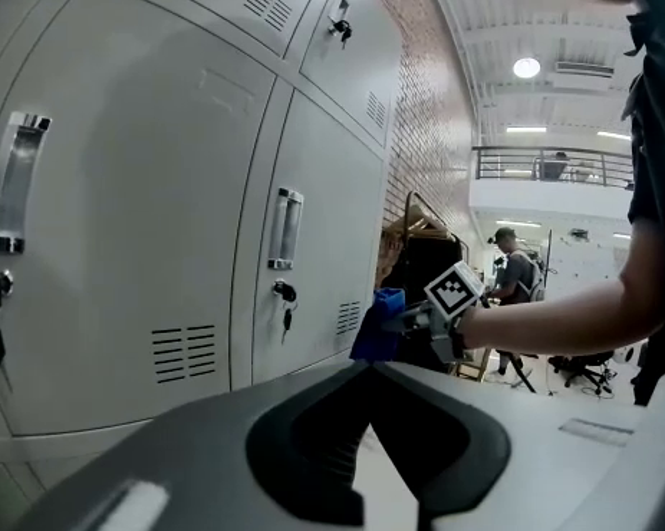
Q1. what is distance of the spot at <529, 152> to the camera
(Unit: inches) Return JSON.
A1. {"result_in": 132.0}

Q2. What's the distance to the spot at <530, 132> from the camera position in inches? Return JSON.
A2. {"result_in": 127.6}

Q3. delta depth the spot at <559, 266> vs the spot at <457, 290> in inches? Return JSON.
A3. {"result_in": 87.9}

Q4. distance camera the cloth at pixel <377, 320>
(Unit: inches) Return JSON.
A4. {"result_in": 15.4}

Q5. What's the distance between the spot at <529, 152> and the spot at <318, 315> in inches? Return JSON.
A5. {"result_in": 235.2}

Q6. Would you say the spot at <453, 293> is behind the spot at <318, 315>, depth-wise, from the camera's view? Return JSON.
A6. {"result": false}

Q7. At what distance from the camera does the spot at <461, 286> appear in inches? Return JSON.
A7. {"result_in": 11.7}

